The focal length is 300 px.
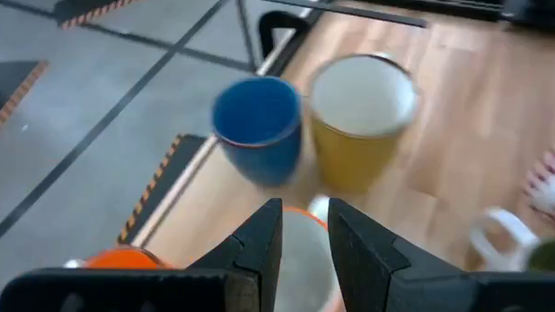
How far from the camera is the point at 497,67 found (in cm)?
45.9

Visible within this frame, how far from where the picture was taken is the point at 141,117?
171.4cm

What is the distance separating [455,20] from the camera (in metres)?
0.53

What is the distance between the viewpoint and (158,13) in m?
2.37

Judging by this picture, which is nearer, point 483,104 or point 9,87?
point 483,104

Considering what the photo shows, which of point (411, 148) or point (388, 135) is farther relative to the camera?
point (411, 148)

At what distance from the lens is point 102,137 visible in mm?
1665

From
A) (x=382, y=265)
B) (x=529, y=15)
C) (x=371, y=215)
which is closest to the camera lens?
(x=382, y=265)

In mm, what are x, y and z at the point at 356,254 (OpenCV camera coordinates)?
(20, 26, 75)

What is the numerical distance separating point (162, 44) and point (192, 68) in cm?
41.0

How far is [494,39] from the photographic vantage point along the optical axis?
49.3 cm

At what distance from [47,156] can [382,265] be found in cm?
204.4

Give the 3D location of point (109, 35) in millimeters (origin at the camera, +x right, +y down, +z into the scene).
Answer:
(-1271, -919, 2261)

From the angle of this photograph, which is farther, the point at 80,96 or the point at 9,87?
the point at 9,87

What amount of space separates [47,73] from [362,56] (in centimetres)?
253.0

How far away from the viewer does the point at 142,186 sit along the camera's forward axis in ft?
4.72

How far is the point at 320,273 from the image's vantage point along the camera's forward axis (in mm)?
192

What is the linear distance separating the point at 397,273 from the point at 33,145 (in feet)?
7.15

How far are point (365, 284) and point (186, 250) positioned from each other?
0.906 ft

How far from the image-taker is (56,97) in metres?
1.92

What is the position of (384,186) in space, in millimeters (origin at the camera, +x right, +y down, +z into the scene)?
(136, 39, 371)

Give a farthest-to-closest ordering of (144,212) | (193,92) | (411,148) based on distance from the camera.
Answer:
1. (193,92)
2. (144,212)
3. (411,148)

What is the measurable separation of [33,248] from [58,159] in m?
0.50
